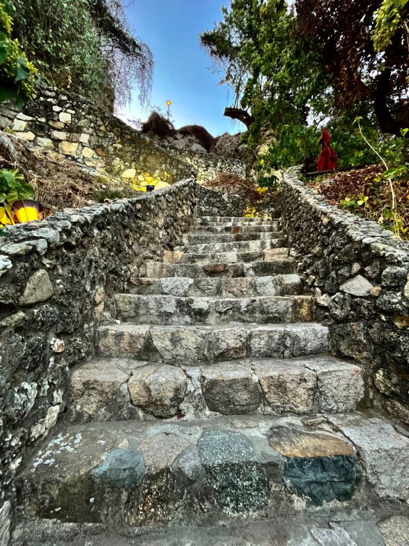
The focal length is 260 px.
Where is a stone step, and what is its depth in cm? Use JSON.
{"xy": [214, 388], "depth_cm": 119.9}
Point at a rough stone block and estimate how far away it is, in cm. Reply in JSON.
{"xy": [317, 463], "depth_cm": 100.5}
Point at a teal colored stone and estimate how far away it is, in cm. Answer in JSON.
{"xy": [121, 469], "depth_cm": 98.6}
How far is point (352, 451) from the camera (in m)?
1.022
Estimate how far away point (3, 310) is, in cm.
99.2
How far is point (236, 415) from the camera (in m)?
1.201
